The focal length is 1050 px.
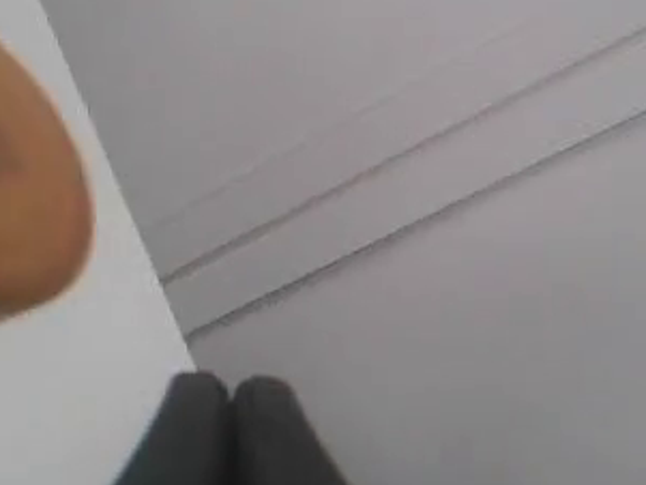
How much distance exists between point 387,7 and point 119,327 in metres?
0.56

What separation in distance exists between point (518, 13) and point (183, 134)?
0.36m

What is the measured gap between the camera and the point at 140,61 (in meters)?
1.14

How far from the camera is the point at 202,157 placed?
1.11 meters

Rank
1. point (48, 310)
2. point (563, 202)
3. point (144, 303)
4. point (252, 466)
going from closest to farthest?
1. point (252, 466)
2. point (48, 310)
3. point (144, 303)
4. point (563, 202)

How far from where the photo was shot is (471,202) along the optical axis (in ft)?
3.33

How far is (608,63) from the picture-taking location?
38.50 inches

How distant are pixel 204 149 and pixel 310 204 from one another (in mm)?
132

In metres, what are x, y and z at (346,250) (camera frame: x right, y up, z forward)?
(0.023, -0.007, 1.056)

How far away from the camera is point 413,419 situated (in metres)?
1.02

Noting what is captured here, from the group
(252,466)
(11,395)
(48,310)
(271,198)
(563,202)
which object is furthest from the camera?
(271,198)

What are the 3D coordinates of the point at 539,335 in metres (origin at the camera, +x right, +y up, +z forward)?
(0.194, -0.083, 0.985)

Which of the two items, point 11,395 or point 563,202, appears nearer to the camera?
point 11,395

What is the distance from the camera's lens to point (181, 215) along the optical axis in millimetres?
1119

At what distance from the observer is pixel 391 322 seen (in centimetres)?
103.4

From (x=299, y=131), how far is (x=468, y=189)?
182mm

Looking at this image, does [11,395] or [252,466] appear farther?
[11,395]

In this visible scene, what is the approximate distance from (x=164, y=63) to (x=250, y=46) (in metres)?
0.10

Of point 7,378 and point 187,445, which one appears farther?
point 7,378

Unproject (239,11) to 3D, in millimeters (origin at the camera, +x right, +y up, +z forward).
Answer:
(-87, 243, 1096)

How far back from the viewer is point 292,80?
1076 mm

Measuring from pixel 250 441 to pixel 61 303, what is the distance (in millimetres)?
475

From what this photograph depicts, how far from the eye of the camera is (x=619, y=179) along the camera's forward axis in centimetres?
97.0
